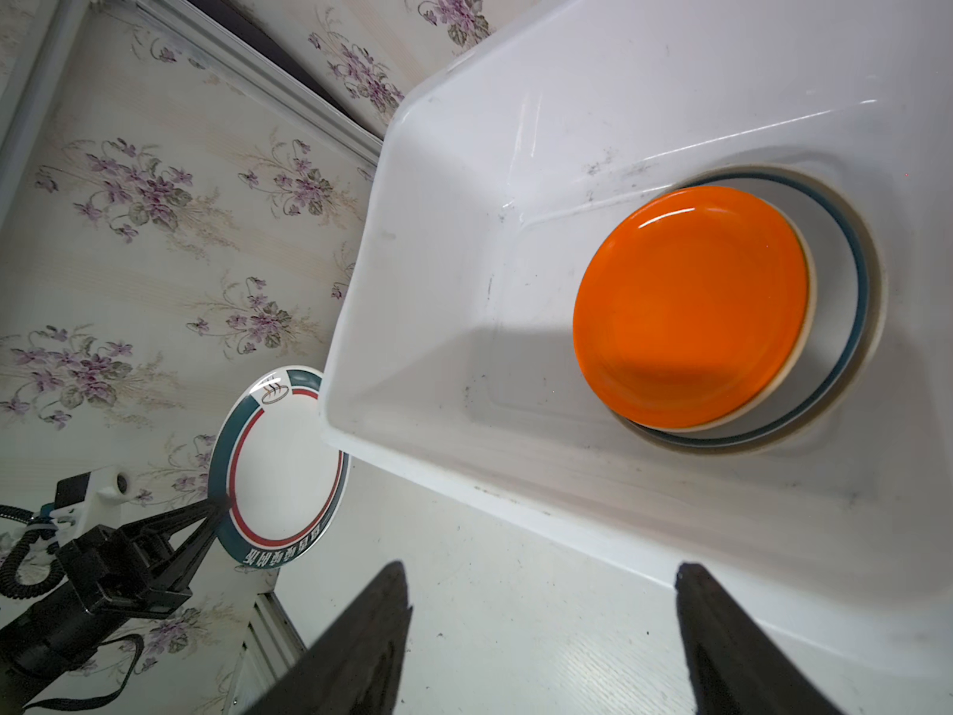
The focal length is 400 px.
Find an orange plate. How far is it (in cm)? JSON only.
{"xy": [691, 308], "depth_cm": 26.3}
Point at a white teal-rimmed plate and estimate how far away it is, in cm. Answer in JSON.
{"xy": [277, 472], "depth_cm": 41.0}
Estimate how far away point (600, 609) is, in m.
0.31
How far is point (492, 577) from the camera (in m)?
0.38
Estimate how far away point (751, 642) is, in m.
0.07
